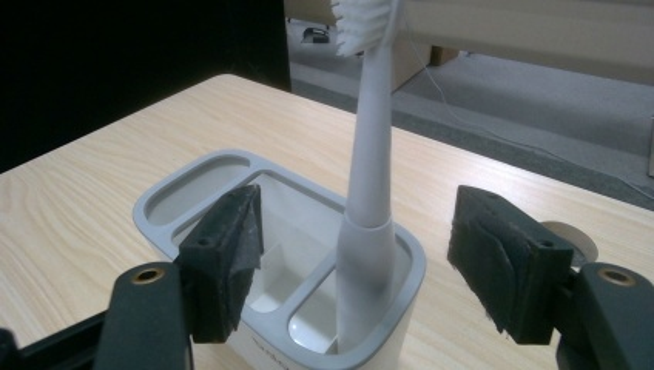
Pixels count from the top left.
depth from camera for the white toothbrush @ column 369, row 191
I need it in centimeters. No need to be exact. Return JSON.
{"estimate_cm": 10}
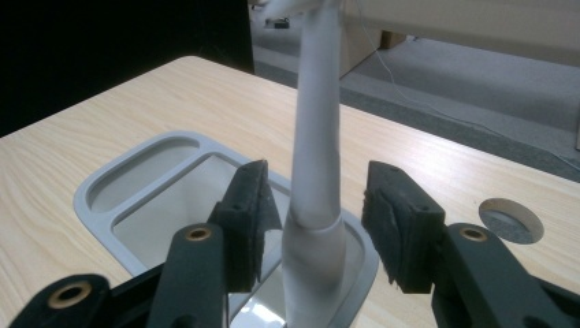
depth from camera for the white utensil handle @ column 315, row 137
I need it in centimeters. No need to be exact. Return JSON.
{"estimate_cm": 8}
